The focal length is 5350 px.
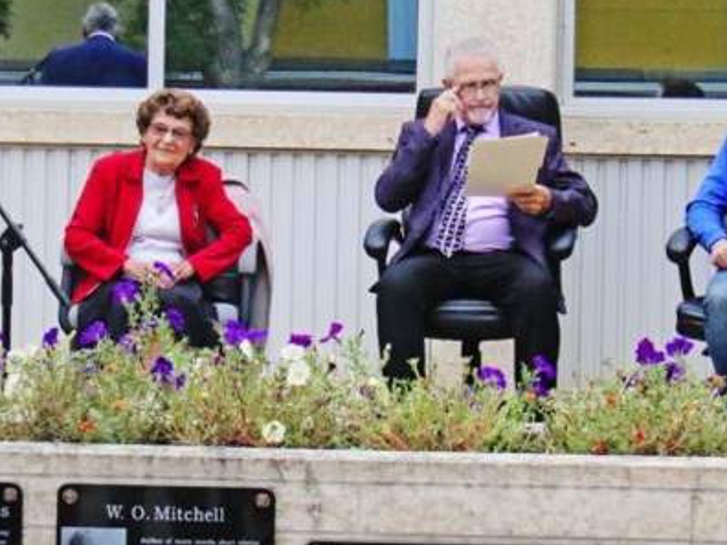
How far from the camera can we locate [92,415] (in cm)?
1161

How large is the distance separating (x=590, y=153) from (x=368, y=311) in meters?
1.15

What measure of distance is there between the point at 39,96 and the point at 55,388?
10286 mm

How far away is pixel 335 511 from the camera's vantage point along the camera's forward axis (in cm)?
1105

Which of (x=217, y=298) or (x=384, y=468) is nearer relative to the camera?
(x=384, y=468)

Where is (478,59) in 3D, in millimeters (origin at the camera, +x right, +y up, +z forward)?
(380, 706, 17718)

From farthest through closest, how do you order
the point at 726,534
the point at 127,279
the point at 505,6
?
the point at 505,6
the point at 127,279
the point at 726,534

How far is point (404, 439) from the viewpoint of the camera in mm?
11483

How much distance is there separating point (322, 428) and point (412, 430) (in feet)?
0.71

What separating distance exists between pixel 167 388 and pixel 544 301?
19.7 ft

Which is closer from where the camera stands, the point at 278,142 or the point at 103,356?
the point at 103,356

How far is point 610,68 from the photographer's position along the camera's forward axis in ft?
71.9

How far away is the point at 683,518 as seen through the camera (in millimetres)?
11009

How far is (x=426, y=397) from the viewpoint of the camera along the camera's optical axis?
11.6 m

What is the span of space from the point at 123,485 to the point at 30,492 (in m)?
0.20

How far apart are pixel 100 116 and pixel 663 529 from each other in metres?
10.5

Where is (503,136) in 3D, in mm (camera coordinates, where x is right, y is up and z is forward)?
(477, 461, 18154)

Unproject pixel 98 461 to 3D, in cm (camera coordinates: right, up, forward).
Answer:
(-55, -39, 1113)

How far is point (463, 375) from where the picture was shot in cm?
1225

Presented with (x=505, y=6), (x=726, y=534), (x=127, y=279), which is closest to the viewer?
(x=726, y=534)

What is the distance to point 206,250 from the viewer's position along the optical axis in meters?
17.1

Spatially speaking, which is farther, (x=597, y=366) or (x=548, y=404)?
(x=597, y=366)

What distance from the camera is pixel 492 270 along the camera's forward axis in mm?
17700
